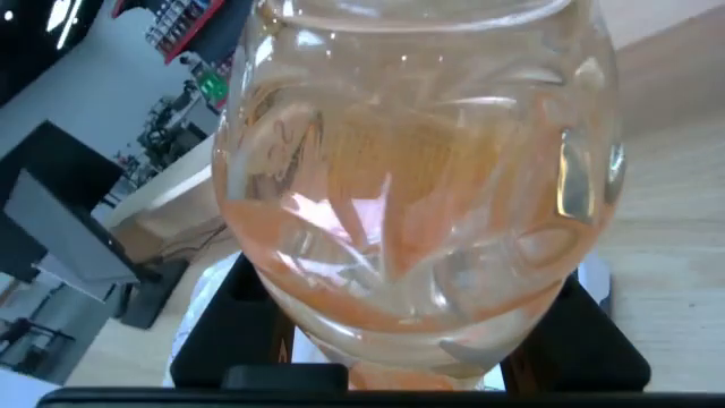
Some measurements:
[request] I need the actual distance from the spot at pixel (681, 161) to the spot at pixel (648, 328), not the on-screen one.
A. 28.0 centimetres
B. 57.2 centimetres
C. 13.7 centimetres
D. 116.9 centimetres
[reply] C
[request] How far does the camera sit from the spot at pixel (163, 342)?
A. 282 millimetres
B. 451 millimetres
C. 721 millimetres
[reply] C
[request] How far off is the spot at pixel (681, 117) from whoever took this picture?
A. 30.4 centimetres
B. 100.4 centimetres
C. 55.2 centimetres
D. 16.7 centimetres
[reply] A
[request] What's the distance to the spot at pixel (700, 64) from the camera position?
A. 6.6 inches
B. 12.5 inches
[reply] B
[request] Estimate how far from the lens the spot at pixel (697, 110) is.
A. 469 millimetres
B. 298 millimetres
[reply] B
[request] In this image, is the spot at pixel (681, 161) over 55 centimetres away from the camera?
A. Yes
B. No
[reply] B
